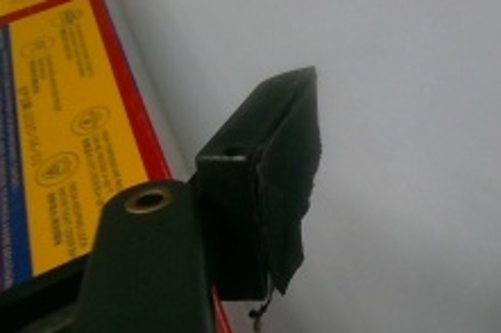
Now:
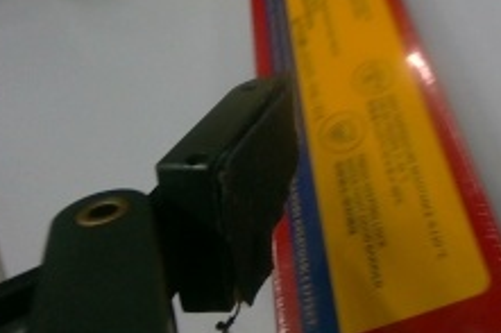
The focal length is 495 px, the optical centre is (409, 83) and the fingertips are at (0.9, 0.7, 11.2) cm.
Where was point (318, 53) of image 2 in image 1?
[41, 111]
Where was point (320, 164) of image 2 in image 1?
[33, 197]
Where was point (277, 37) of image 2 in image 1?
[2, 105]
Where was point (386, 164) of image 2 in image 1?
[94, 184]
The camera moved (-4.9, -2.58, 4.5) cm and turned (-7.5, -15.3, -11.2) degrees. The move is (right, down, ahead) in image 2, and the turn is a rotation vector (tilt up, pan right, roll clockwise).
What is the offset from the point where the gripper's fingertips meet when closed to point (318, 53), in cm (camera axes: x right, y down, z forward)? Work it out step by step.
In image 1: (41, 111)
Lens distortion: small
Corrected for the turn = (41, 111) rotated by (7.5, 15.3, 11.2) degrees = (220, -4)
Parallax in x = 220 - 318 = -98 px
Pixels from centre = 220 - 409 = -189 px
Depth = (focal length · move right - pixels from centre · move ahead) / parallax = (495 · (-4.9) - (-189) · 4.5) / (-98) = (-2425.5 - (-850.5)) / (-98) = -1575 / (-98) = 16.1 cm
Right of the camera = (x - centre x) · depth / focal length = (318 - 409) · 16.1 / 495 = -3.0 cm
Down from the camera = (y - centre y) · depth / focal length = (53 - 83) · 16.1 / 495 = -1.0 cm
From the fingertips = (right, down, depth) - fingertips = (-3.0, -1.0, 16.1) - (0.9, 0.7, 11.2) = (-3.9, -1.7, 4.9) cm
Between the fingers? no
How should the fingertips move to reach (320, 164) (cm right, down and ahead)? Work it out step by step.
In image 1: (33, 197)
Lens distortion: small
Corrected for the turn = (33, 197) rotated by (7.5, 15.3, 11.2) degrees = (206, 68)
Parallax in x = 206 - 320 = -114 px
Pixels from centre = 206 - 409 = -203 px
Depth = (focal length · move right - pixels from centre · move ahead) / parallax = (495 · (-4.9) - (-203) · 4.5) / (-114) = (-2425.5 - (-913.5)) / (-114) = -1512 / (-114) = 13.3 cm
Right of the camera = (x - centre x) · depth / focal length = (320 - 409) · 13.3 / 495 = -2.4 cm
Down from the camera = (y - centre y) · depth / focal length = (164 - 83) · 13.3 / 495 = 2.2 cm
From the fingertips = (right, down, depth) - fingertips = (-2.4, 2.2, 13.3) - (0.9, 0.7, 11.2) = (-3.3, 1.5, 2.1) cm
Between the fingers? no
